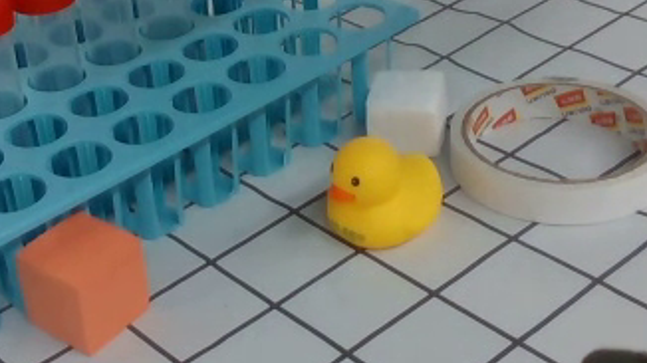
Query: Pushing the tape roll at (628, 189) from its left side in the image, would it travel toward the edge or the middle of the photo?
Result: the edge
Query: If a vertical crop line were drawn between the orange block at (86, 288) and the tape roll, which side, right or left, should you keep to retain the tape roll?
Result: right
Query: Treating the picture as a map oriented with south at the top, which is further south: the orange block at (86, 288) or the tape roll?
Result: the tape roll
